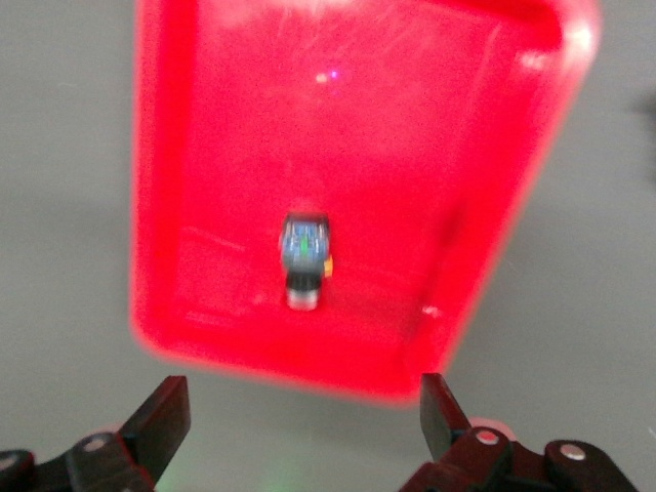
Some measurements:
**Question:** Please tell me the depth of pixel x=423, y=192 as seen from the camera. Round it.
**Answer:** Its depth is about 30 cm.

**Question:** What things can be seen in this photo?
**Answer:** A red plastic tray with a small dark object in it, a grey surface, and two black gripper fingers are in view.

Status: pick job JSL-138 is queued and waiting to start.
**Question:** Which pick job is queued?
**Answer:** The queued pick job is JSL-138.

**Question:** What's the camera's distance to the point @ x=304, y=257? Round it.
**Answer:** The depth is 28 cm.

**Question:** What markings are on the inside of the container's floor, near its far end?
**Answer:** Faint light scratches or streaks

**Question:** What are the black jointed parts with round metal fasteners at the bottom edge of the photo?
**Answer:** They are the fingers of the gripper.

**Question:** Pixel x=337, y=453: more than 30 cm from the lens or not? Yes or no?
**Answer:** yes

